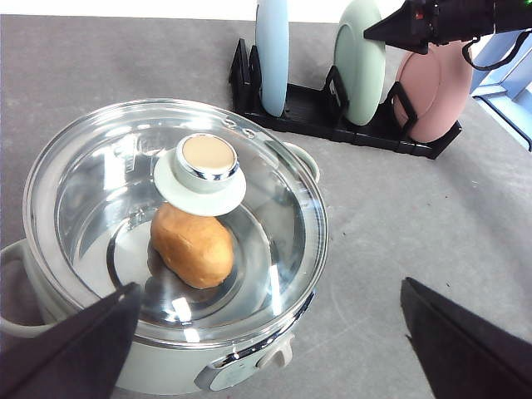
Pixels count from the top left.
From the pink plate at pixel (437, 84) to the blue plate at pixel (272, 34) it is 0.297 m.
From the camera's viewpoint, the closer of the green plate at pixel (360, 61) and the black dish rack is the green plate.
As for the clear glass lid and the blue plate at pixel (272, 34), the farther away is the blue plate.
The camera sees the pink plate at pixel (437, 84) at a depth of 0.614 m.
